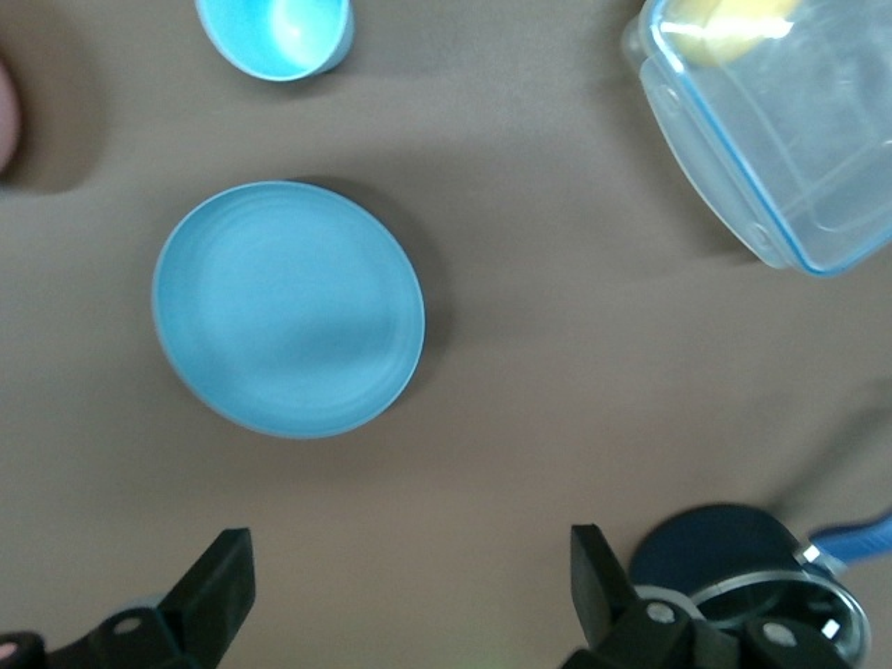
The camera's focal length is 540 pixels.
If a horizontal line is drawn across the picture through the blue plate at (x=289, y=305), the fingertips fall below it.
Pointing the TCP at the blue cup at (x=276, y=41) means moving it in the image up.
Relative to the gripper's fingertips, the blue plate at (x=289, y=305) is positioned 10.9 cm left, 5.4 cm up and 25.6 cm forward.
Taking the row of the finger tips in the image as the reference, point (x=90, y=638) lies below it.
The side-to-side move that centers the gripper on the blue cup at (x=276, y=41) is 9.7 cm left.
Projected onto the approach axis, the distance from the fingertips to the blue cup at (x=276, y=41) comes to 20.3 cm.
